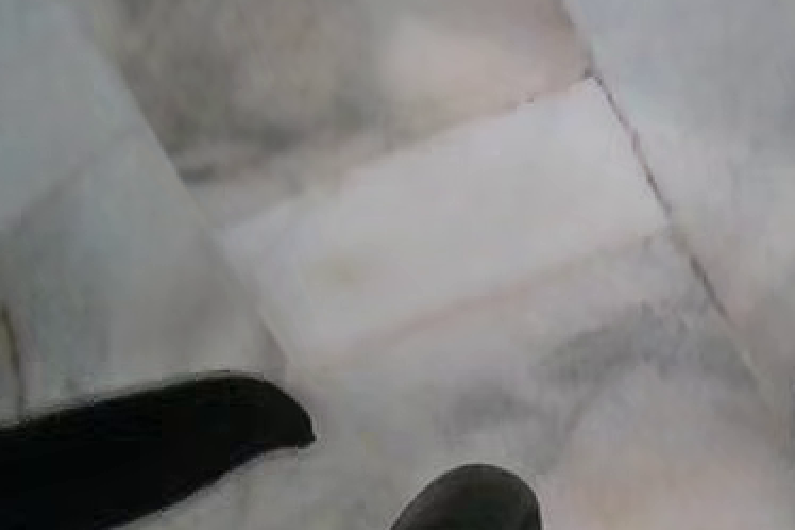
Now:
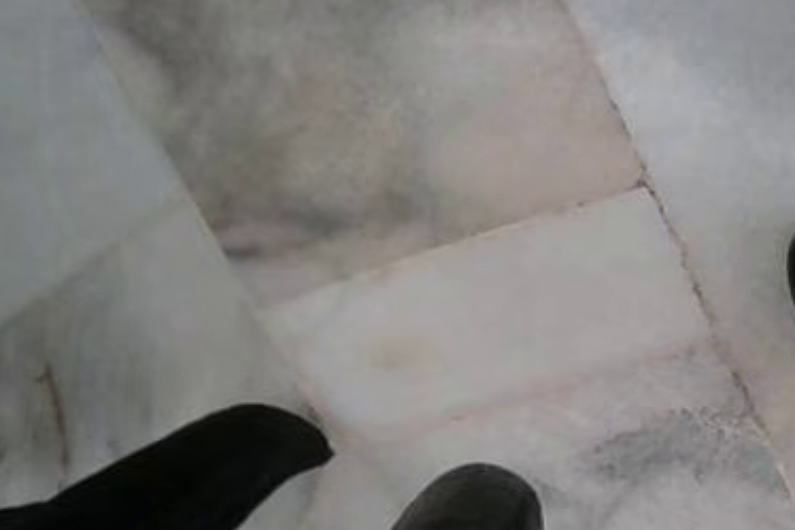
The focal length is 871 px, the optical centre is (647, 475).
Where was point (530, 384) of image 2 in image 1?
[487, 287]
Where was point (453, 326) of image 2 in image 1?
[408, 232]
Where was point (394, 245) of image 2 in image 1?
[347, 154]
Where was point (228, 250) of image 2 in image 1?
[184, 172]
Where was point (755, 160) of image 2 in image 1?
[700, 43]
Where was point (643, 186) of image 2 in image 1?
[590, 76]
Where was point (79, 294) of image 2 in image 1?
[37, 231]
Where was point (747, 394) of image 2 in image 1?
[707, 283]
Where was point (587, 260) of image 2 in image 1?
[539, 154]
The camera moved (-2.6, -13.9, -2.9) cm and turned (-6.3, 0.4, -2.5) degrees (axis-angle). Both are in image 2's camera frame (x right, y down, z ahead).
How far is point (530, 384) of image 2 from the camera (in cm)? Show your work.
Match in image 1: (487, 287)
Lens distortion: small
Corrected for the turn = (487, 287) rotated by (6.3, -0.4, 2.5) degrees = (486, 176)
Parallax in y = 176 - 384 = -208 px
Pixels from centre = 176 - 475 = -299 px
Depth = (focal length * move down - pixels from centre * move ahead) / parallax = (871 * (-13.9) - (-299) * (-2.9)) / (-208) = (-12106.9 - 867.1) / (-208) = -12974 / (-208) = 62.4 cm
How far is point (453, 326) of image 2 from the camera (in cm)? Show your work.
Match in image 1: (408, 232)
Lens distortion: small
Corrected for the turn = (408, 232) rotated by (6.3, -0.4, 2.5) degrees = (405, 114)
Parallax in y = 114 - 326 = -212 px
Pixels from centre = 114 - 475 = -361 px
Depth = (focal length * move down - pixels from centre * move ahead) / parallax = (871 * (-13.9) - (-361) * (-2.9)) / (-212) = (-12106.9 - 1046.9) / (-212) = -13153.8 / (-212) = 62.0 cm
